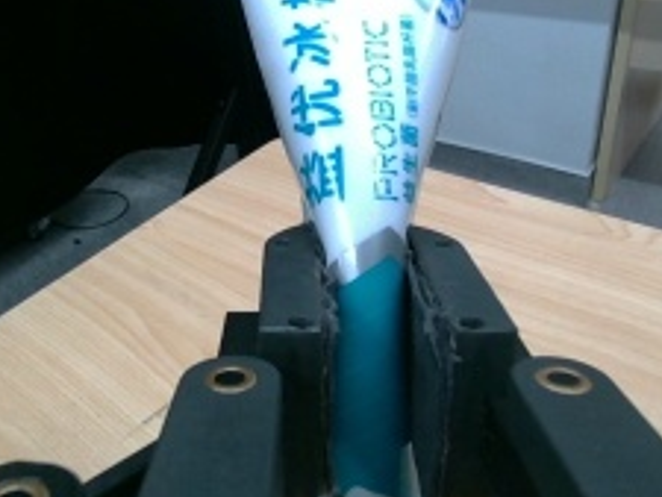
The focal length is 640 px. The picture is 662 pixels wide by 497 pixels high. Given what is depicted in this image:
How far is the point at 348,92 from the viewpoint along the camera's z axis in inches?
3.54

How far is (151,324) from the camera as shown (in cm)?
38.6

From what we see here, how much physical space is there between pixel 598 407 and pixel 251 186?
45.5cm

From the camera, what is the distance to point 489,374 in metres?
0.077

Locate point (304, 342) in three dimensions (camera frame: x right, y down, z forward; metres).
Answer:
(-0.003, 0.011, 0.077)

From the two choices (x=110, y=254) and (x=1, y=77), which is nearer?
(x=110, y=254)

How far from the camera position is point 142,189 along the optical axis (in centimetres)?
179.0

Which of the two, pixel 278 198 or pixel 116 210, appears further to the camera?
pixel 116 210

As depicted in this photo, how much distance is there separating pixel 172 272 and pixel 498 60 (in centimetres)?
121.4

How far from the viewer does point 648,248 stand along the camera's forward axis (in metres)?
0.401

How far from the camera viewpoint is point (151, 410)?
33.2 centimetres

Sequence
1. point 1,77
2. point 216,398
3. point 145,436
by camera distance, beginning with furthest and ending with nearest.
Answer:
1. point 1,77
2. point 145,436
3. point 216,398

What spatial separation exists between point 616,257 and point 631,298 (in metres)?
0.039

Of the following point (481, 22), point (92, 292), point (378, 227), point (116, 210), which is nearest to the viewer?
point (378, 227)

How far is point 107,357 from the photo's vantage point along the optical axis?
0.367 metres

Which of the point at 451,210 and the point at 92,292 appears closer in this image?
the point at 92,292

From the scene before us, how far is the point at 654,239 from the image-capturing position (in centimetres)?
40.7

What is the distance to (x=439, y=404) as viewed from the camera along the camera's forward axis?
7.8 centimetres

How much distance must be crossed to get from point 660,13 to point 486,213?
1.029 meters

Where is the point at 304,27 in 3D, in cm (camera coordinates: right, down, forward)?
(-0.4, -3.1, 8.9)

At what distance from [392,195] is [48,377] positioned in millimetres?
327

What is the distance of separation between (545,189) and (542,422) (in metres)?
1.530

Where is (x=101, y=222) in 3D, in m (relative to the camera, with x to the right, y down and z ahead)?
(-0.608, -0.070, 1.666)
